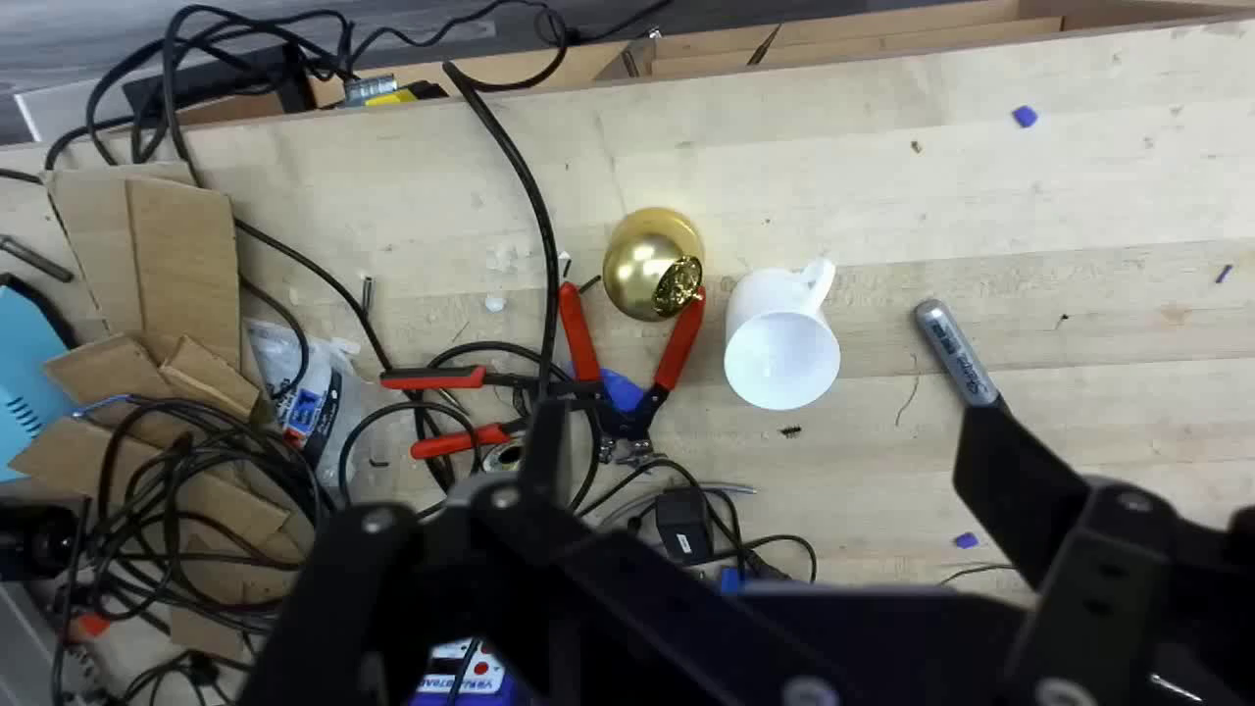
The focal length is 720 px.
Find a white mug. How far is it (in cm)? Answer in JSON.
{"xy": [781, 351], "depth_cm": 45.8}
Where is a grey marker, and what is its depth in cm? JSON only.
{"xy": [938, 327], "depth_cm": 50.5}
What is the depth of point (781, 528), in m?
0.626
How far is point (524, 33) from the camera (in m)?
1.259
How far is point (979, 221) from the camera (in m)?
0.487
